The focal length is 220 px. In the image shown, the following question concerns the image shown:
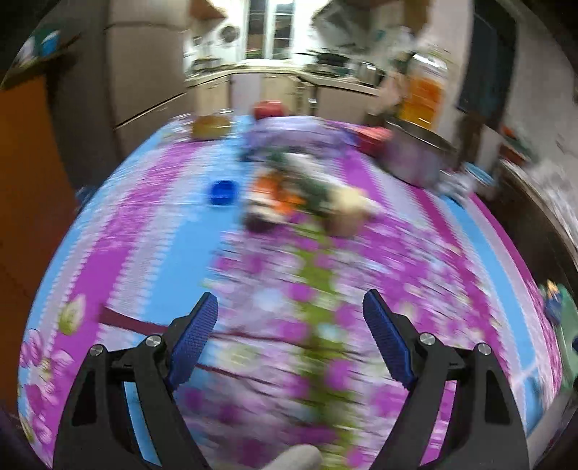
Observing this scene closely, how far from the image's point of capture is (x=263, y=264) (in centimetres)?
20.2

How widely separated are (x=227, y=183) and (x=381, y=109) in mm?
1346

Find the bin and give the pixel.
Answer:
(567, 336)

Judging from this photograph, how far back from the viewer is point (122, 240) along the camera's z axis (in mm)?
202

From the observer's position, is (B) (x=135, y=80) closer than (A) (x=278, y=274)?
No

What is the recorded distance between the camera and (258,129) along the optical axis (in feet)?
1.10

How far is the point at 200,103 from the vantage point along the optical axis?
4.141ft

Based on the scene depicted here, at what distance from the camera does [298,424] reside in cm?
11.0

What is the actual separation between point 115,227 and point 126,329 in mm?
144

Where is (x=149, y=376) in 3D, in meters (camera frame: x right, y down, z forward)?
(-0.046, 0.045, 0.050)

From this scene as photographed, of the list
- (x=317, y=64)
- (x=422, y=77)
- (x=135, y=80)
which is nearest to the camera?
(x=422, y=77)

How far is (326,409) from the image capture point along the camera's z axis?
0.12 m

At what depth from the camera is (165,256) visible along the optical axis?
196mm

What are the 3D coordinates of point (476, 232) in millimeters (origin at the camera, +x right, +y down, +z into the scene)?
(312, -10, 276)

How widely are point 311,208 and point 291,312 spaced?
0.432 ft

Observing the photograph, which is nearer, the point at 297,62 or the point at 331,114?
the point at 331,114

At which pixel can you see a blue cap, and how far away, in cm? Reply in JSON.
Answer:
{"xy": [222, 192], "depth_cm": 26.8}

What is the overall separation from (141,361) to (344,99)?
1622mm

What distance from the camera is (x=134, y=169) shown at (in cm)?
31.1
